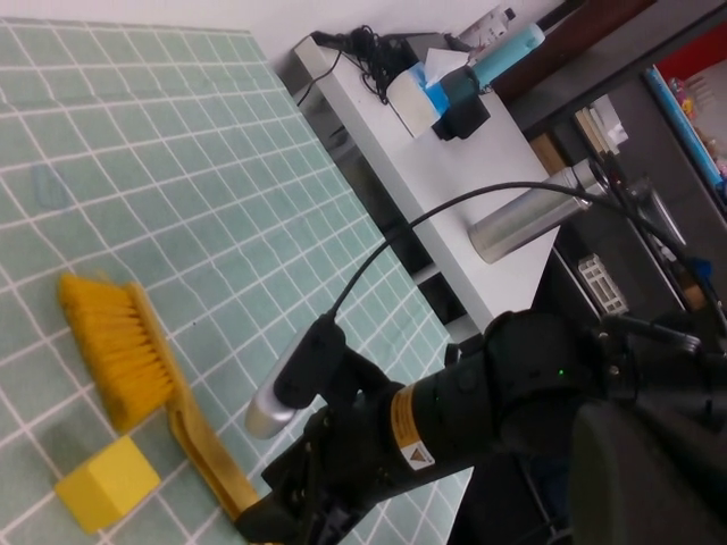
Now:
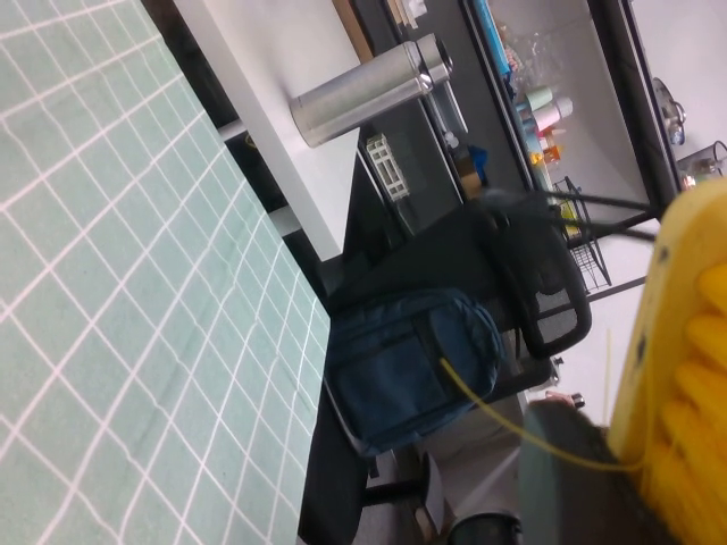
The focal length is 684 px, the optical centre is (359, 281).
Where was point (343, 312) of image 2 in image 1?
hidden
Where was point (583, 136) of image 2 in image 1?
out of view
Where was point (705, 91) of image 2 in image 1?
out of view
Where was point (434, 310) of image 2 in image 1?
hidden
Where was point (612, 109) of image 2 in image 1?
out of view
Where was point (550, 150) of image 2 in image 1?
out of view
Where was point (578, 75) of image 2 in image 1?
out of view
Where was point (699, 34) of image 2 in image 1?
out of view
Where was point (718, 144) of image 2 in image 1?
out of view
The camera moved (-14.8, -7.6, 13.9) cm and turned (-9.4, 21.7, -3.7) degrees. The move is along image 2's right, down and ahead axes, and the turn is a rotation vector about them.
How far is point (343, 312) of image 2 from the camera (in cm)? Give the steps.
Match in image 1: hidden, so can't triangulate
Depth ≈ 129.6 cm
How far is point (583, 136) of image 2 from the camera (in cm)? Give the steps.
Match in image 1: out of view, so can't triangulate
Depth ≈ 159.3 cm
